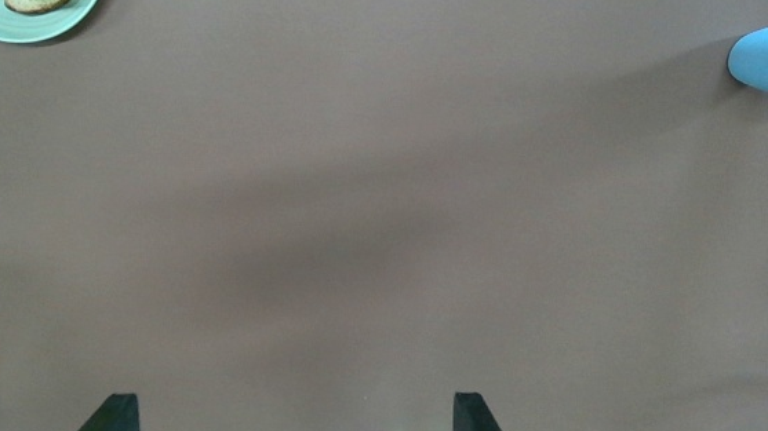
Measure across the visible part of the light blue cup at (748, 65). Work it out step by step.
Real size ~ 5.3 cm
Edges: (748, 35), (748, 84)
Size in pixels = 84 - 35 = 49 px
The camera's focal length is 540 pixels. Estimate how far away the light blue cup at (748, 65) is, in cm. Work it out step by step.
Distance from the camera = focal length * real size / size in pixels = 540 * 5.3 / 49 = 58.4 cm
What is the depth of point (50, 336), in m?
0.65
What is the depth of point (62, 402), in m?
0.68
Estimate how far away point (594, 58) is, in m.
0.58
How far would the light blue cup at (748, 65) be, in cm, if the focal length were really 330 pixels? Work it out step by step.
Distance from the camera = focal length * real size / size in pixels = 330 * 5.3 / 49 = 35.7 cm
